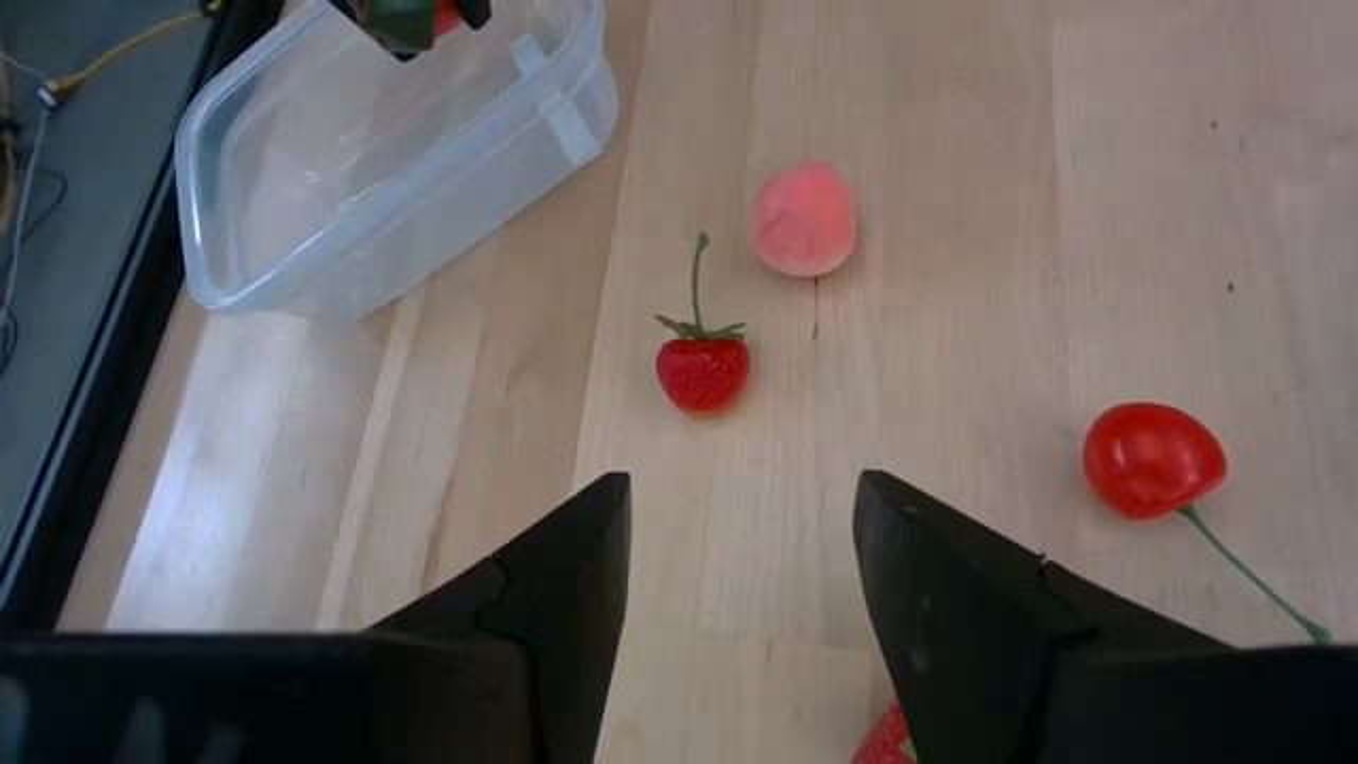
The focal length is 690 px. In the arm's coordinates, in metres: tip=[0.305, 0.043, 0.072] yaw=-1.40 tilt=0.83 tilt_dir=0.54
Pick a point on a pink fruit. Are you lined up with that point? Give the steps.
Pink fruit: pixel (807, 221)
Where the gripper would land if it went straight down: (838, 577)
Gap right in the image ~ 0.004 m
Gap up in the image ~ 0.094 m
Image right, in the arm's axes = (cos(yaw), sin(yaw)) = (cos(-1.40), sin(-1.40)) = (0.170, -0.985)
Image up, in the arm's axes = (-sin(yaw), cos(yaw)) = (0.985, 0.170)
Move = gap right * image right + gap up * image up = 0.004 * (0.170, -0.985) + 0.094 * (0.985, 0.170) = (0.093, 0.012) m
Goal = tip + move = (0.305, 0.043) + (0.093, 0.012) = (0.398, 0.055) m
Length of the move = sqrt(0.093**2 + 0.012**2) = 0.094 m
Lined up (within 0.02 m)? 0.094 >= 0.02, so no
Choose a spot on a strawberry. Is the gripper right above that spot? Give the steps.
Strawberry: pixel (703, 366)
Where the gripper would land if it went straight down: (838, 577)
Gap right in the image ~ -0.030 m
Gap up in the image ~ 0.058 m
Image right, in the arm's axes = (cos(yaw), sin(yaw)) = (cos(-1.40), sin(-1.40)) = (0.170, -0.985)
Image up, in the arm's axes = (-sin(yaw), cos(yaw)) = (0.985, 0.170)
Move = gap right * image right + gap up * image up = -0.030 * (0.170, -0.985) + 0.058 * (0.985, 0.170) = (0.052, 0.039) m
Goal = tip + move = (0.305, 0.043) + (0.052, 0.039) = (0.357, 0.082) m
Length of the move = sqrt(0.052**2 + 0.039**2) = 0.065 m
Lined up (within 0.02 m)? 0.065 >= 0.02, so no
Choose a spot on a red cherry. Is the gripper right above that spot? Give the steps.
Red cherry: pixel (1153, 457)
Where the gripper would land if it went straight down: (838, 577)
Gap right in the image ~ 0.072 m
Gap up in the image ~ 0.019 m
Image right, in the arm's axes = (cos(yaw), sin(yaw)) = (cos(-1.40), sin(-1.40)) = (0.170, -0.985)
Image up, in the arm's axes = (-sin(yaw), cos(yaw)) = (0.985, 0.170)
Move = gap right * image right + gap up * image up = 0.072 * (0.170, -0.985) + 0.019 * (0.985, 0.170) = (0.031, -0.068) m
Goal = tip + move = (0.305, 0.043) + (0.031, -0.068) = (0.336, -0.025) m
Length of the move = sqrt(0.031**2 + (-0.068)**2) = 0.075 m
Lined up (within 0.02 m)? 0.075 >= 0.02, so no
